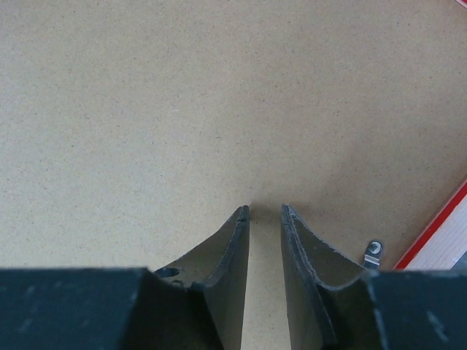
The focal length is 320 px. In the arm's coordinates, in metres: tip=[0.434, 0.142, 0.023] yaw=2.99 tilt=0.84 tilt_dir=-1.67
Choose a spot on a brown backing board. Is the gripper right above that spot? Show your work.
Brown backing board: at (157, 113)
Spot straight below the gripper: (265, 210)
Offset right in the picture ~ -0.053 m
Offset up in the picture ~ 0.049 m
Picture right, in the arm's axes = (cos(yaw), sin(yaw)) = (cos(2.99), sin(2.99)) = (-0.989, 0.151)
Picture up, in the arm's axes = (-sin(yaw), cos(yaw)) = (-0.151, -0.989)
Move = offset right * picture right + offset up * picture up = -0.053 * (-0.989, 0.151) + 0.049 * (-0.151, -0.989) = (0.045, -0.056) m
Goal = tip + move = (0.434, 0.142) + (0.045, -0.056) = (0.479, 0.086) m
Length of the move = sqrt(0.045**2 + (-0.056)**2) = 0.072 m
Lined up (within 0.02 m)? 0.072 >= 0.02, so no
